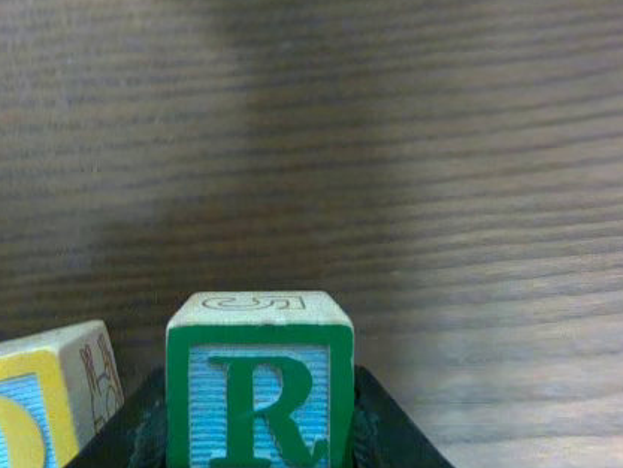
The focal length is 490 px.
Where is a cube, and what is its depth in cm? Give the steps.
Pixel: (257, 344)
Endpoints: (166, 391), (353, 391)
Apparent size = 353 - 166 = 187 px
Actual size ~ 3.0 cm
Distance from the camera = focal length * actual size / apparent size = 490 * 3.0 / 187 = 7.9 cm
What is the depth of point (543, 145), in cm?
11.3
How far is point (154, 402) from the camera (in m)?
0.08
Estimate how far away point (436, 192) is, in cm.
11.1
